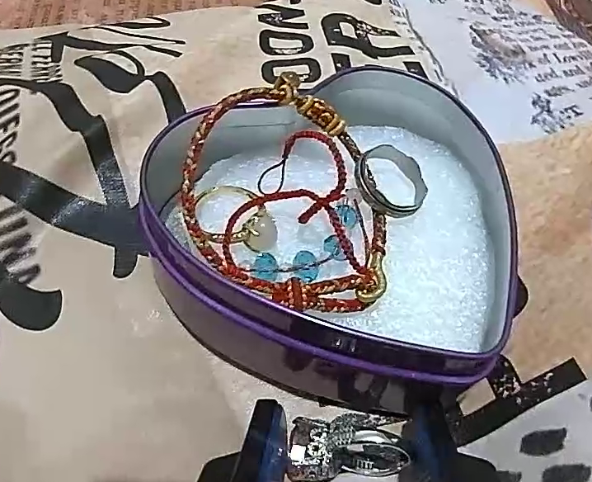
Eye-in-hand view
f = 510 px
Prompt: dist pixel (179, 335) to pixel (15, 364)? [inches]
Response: 1.9

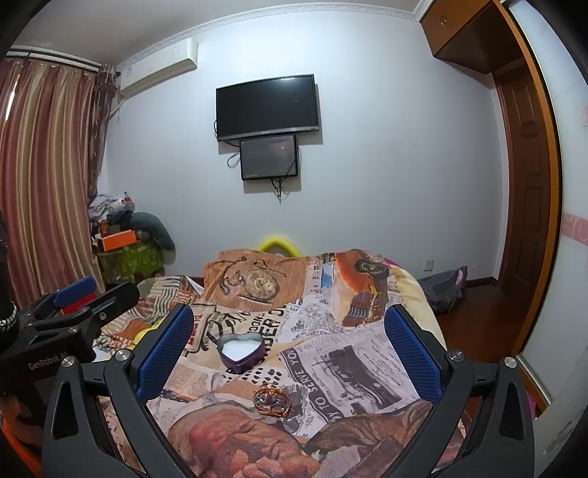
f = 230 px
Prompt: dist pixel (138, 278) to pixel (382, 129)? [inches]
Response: 76.1

